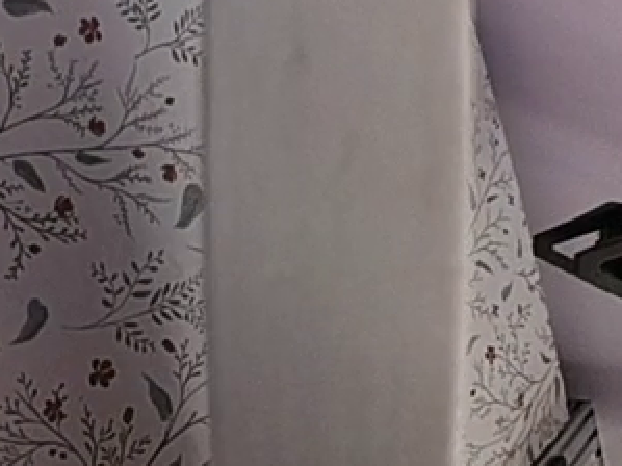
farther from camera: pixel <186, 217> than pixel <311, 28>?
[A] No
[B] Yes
[B] Yes
